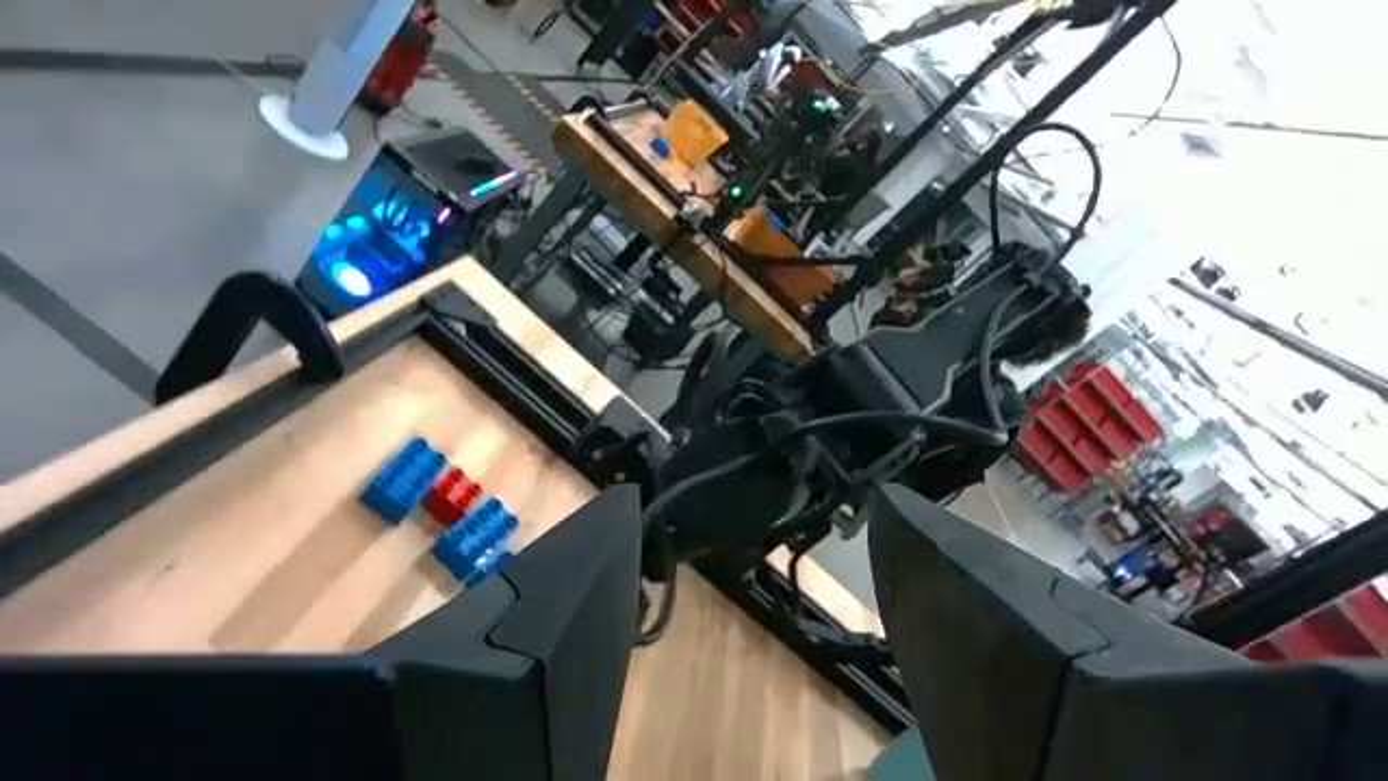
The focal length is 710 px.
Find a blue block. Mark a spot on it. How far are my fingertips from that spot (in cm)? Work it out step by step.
Where the fingertips would meet: at (763, 519), depth ~ 11.0 cm
Blue block: at (397, 489), depth ~ 46.3 cm
Forward = object depth - fingertip depth = 46.3 - 11.0 = 35.3 cm
Right of the fingertips ~ -20.9 cm
Down from the fingertips ~ 4.2 cm
Distance = sqrt(forward**2 + right**2 + down**2) = sqrt(35.3**2 + (-20.9)**2 + 4.2**2) = 41.2 cm
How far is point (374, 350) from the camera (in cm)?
55.1
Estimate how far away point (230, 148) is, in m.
2.037
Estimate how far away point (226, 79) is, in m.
2.256
